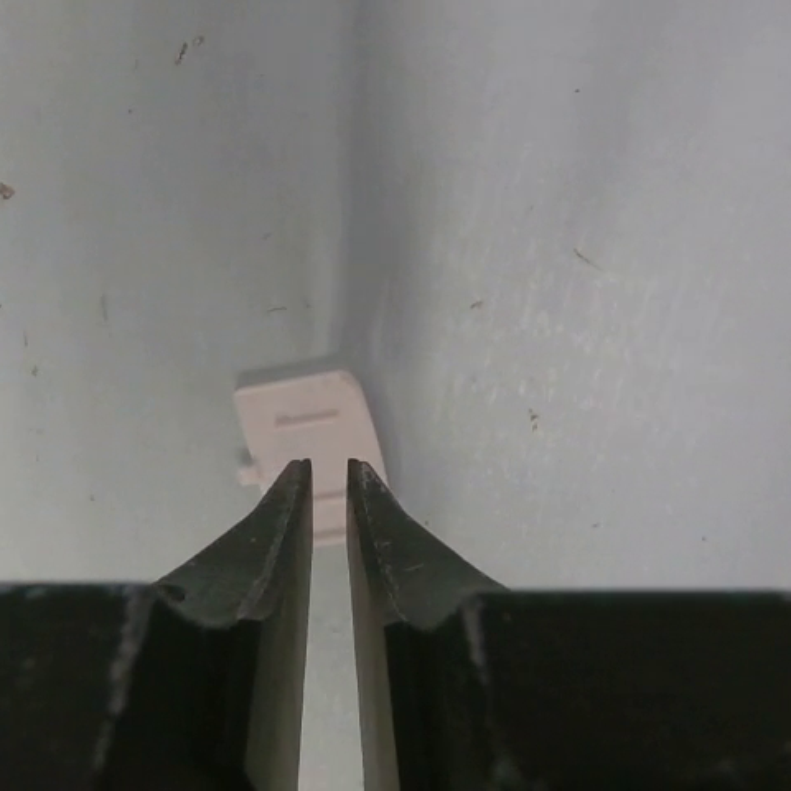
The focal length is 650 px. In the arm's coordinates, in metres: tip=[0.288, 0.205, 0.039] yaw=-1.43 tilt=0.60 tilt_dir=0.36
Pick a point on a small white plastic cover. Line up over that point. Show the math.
Small white plastic cover: pixel (313, 416)
Going straight down, the gripper lands at: (343, 434)
Gap right in the image ~ -0.008 m
Gap up in the image ~ 0.005 m
Image right, in the arm's axes = (cos(yaw), sin(yaw)) = (cos(-1.43), sin(-1.43)) = (0.140, -0.990)
Image up, in the arm's axes = (-sin(yaw), cos(yaw)) = (0.990, 0.140)
Move = gap right * image right + gap up * image up = -0.008 * (0.140, -0.990) + 0.005 * (0.990, 0.140) = (0.004, 0.009) m
Goal = tip + move = (0.288, 0.205) + (0.004, 0.009) = (0.292, 0.214) m
Length of the move = sqrt(0.004**2 + 0.009**2) = 0.010 m
Lined up before moving (within 0.02 m)? 0.010 < 0.02, so yes
